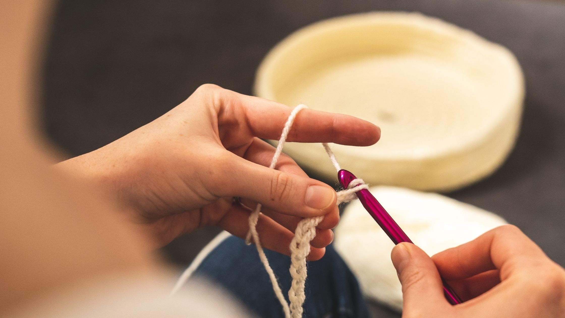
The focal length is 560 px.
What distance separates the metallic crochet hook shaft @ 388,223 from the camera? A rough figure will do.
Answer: roughly 261 millimeters
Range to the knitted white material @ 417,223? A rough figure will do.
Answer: roughly 384 millimeters
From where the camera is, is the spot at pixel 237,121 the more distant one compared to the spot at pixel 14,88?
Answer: yep
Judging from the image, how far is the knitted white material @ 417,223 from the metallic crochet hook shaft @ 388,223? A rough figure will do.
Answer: roughly 131 millimeters
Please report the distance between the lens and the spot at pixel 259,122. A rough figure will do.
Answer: roughly 285 millimeters
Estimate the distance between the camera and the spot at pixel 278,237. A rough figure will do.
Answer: roughly 301 millimeters
